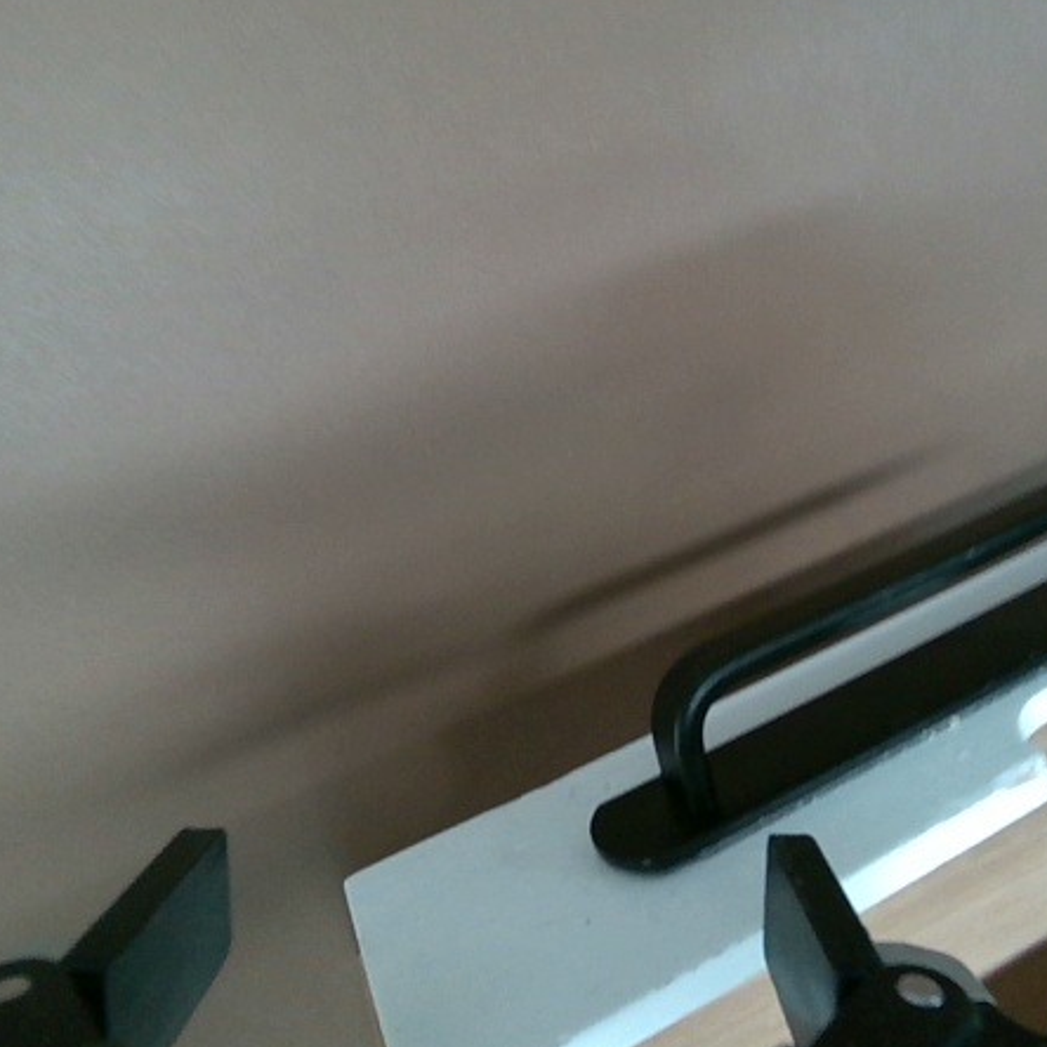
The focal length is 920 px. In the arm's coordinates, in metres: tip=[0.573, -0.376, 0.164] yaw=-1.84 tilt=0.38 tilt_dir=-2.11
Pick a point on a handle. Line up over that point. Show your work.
Handle: pixel (793, 633)
Spot straight below the gripper: (354, 605)
Offset right in the image ≈ 0.082 m
Offset up in the image ≈ 0.021 m (as if seen from straight overhead; perspective puts the point's pixel below the landing spot)
Image right, in the arm's axes = (cos(yaw), sin(yaw)) = (cos(-1.84), sin(-1.84)) = (-0.266, -0.964)
Image up, in the arm's axes = (-sin(yaw), cos(yaw)) = (0.964, -0.266)
Move = offset right * image right + offset up * image up = 0.082 * (-0.266, -0.964) + 0.021 * (0.964, -0.266) = (-0.002, -0.085) m
New position = tip + move = (0.573, -0.376) + (-0.002, -0.085) = (0.571, -0.461) m
Length of the move = sqrt((-0.002)^2 + (-0.085)^2) = 0.085 m
Lined up to begin with (within 0.02 m)? 0.085 >= 0.02, so no
